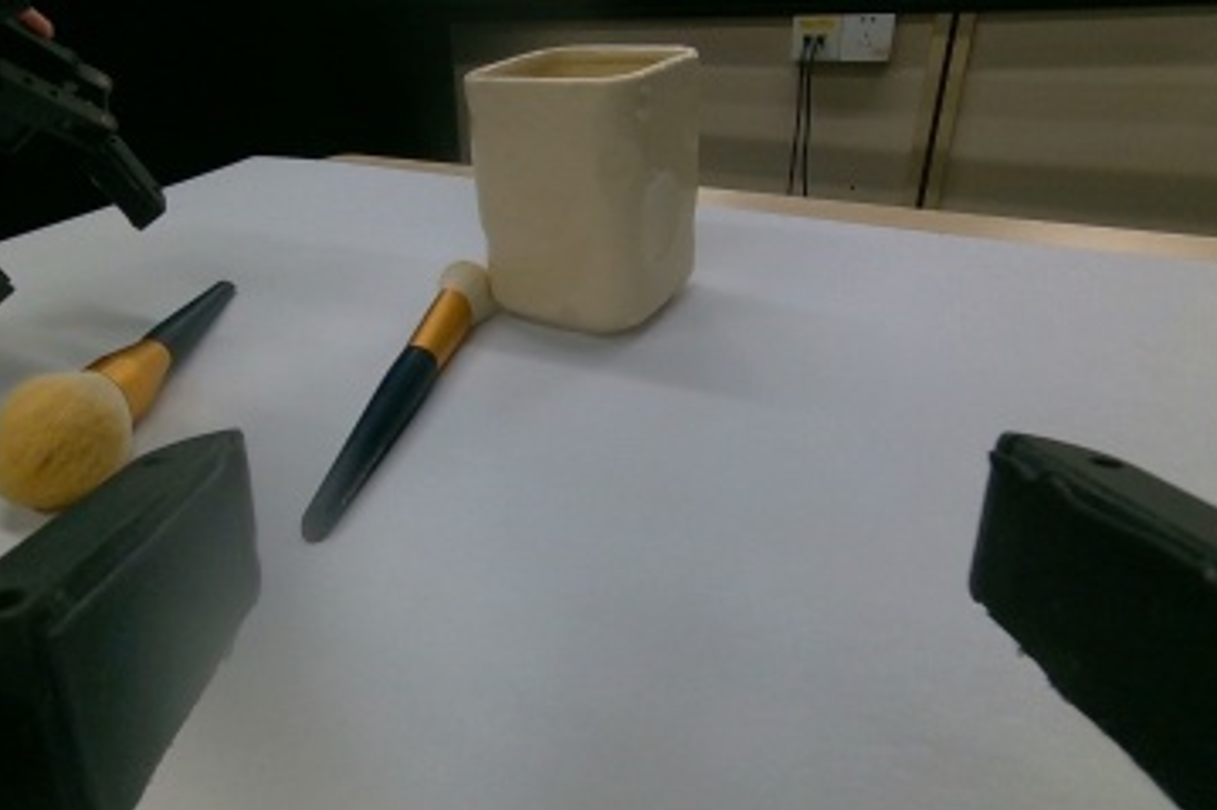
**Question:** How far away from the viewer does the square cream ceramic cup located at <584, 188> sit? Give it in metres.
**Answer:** 0.289m or so.

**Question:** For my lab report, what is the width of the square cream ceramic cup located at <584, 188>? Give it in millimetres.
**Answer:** Maybe 97mm.

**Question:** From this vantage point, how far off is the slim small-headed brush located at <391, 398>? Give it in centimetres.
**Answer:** It's about 27.8cm away.

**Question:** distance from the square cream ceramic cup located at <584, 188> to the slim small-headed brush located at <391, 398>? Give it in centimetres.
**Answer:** Around 11.1cm, point to point.

